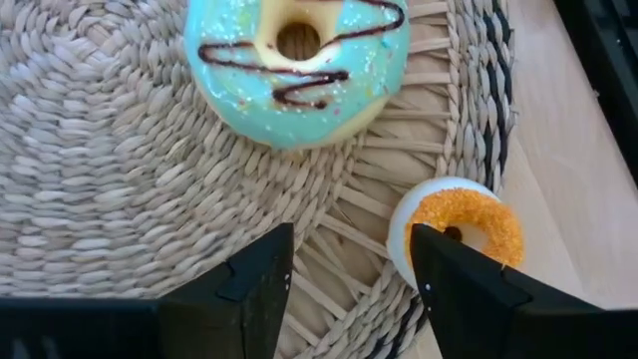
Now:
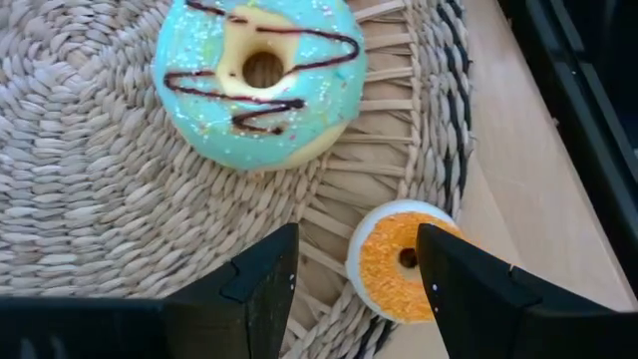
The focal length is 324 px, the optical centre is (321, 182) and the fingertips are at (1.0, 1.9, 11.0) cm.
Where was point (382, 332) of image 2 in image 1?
[422, 312]
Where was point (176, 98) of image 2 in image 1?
[213, 71]
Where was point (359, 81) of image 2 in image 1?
[403, 51]
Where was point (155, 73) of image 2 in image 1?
[186, 46]
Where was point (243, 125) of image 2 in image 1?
[285, 99]
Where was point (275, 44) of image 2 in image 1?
[314, 12]
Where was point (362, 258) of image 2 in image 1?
[407, 236]
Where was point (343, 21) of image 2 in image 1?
out of view
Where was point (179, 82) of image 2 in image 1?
[216, 54]
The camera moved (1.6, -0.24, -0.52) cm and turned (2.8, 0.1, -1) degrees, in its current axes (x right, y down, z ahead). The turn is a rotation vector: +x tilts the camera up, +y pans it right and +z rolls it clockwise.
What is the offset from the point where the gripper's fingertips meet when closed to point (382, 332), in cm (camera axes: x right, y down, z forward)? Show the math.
Match in image 1: (422, 312)
Lens distortion: small
With the camera's turn undone = (422, 312) rotated by (-2.8, -0.1, 1) degrees = (421, 332)
Disparity in x = 421 - 382 = 39 px
Pixels from centre = 421 - 321 = 100 px
Depth = (focal length × move right - pixels from centre × move ahead) / disparity = (324 × 1.6 - 100 × (-0.52)) / 39 = (518.4 - (-52)) / 39 = 570.4 / 39 = 14.6 cm
Right of the camera = (x - centre x) × depth / focal length = (382 - 321) × 14.6 / 324 = 2.7 cm
Down from the camera = (y - centre y) × depth / focal length = (332 - 182) × 14.6 / 324 = 6.8 cm
From the fingertips = (right, down, depth) - fingertips = (2.7, 6.8, 14.6) - (1.0, 1.9, 11.0) = (1.7, 4.9, 3.6) cm
If I closed now, would that point be between the fingertips? no
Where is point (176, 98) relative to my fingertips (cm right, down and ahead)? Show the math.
Match in image 1: (213, 71)
Lens distortion: small
With the camera's turn undone = (213, 71) rotated by (-2.8, -0.1, 1) degrees = (216, 87)
Disparity in x = 216 - 176 = 40 px
Pixels from centre = 216 - 321 = -105 px
Depth = (focal length × move right - pixels from centre × move ahead) / disparity = (324 × 1.6 - (-105) × (-0.52)) / 40 = (518.4 - 54.6) / 40 = 463.8 / 40 = 11.6 cm
Right of the camera = (x - centre x) × depth / focal length = (176 - 321) × 11.6 / 324 = -5.2 cm
Down from the camera = (y - centre y) × depth / focal length = (98 - 182) × 11.6 / 324 = -3.0 cm
From the fingertips = (right, down, depth) - fingertips = (-5.2, -3.0, 11.6) - (1.0, 1.9, 11.0) = (-6.2, -4.9, 0.6) cm
If I closed now, would that point be between the fingertips? no
